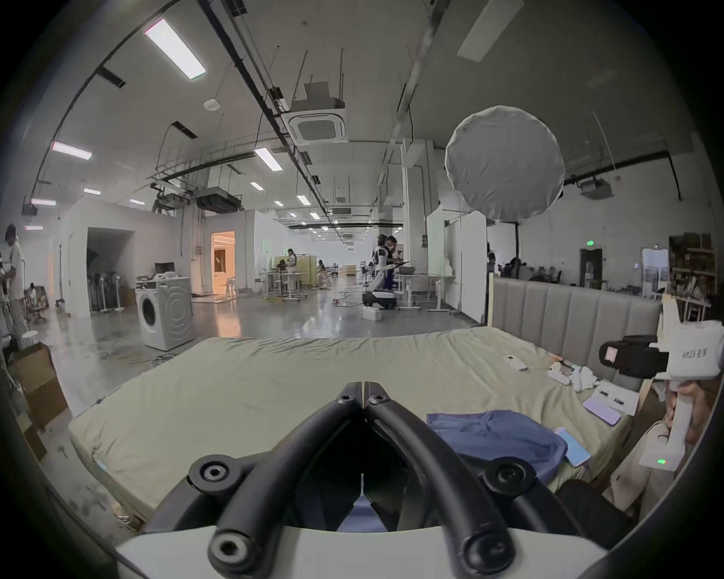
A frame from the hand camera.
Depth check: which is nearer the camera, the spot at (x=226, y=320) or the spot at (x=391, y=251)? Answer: The spot at (x=226, y=320)
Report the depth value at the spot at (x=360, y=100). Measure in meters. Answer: 4.04 m
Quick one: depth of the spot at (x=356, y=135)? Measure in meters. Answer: 5.64 m
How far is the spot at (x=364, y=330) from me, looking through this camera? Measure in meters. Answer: 3.01 m
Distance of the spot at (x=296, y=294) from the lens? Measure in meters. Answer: 6.19 m
